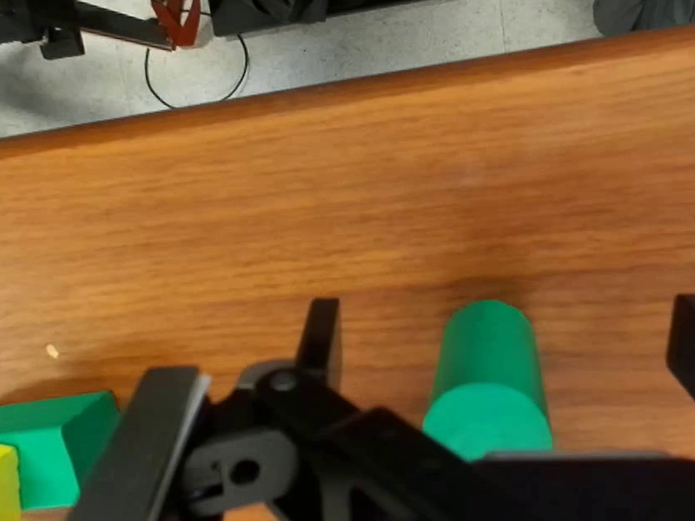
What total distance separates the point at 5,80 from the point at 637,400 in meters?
1.162

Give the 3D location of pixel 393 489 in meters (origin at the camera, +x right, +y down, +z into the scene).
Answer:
(0.006, 0.030, 0.081)

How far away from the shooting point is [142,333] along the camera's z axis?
8.87 inches

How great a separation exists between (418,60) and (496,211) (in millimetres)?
774

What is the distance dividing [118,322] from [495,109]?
15.0 cm

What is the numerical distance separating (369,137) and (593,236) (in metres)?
0.076

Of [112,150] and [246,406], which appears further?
[112,150]

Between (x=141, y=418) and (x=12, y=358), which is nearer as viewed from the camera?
(x=141, y=418)

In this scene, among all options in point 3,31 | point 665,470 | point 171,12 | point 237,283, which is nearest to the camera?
point 665,470

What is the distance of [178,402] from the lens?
4.27 inches

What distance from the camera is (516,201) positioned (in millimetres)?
183

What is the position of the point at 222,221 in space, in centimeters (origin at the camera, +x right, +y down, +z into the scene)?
(-4.1, -1.3, 20.9)

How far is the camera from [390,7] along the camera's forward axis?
884 millimetres

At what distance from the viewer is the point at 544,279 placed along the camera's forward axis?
18.6 cm

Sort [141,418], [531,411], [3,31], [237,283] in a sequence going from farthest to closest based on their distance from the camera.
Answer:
[3,31], [237,283], [531,411], [141,418]

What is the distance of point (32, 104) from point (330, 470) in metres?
1.149

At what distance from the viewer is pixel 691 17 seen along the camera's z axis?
0.612 meters

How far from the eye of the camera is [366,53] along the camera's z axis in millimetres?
919

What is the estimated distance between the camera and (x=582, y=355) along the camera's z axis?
189 mm

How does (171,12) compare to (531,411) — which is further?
(171,12)

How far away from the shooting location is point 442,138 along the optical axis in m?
0.185

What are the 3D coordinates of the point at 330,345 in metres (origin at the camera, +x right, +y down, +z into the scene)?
(-0.003, 0.018, 0.131)

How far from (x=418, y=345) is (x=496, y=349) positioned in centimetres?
4.6
